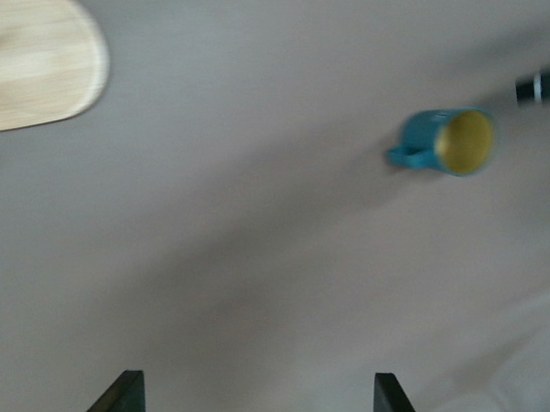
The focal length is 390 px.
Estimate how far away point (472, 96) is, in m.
0.544
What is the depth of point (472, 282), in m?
0.637
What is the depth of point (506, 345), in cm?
69.6
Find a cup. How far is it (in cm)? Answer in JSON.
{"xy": [426, 145], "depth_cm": 47.3}
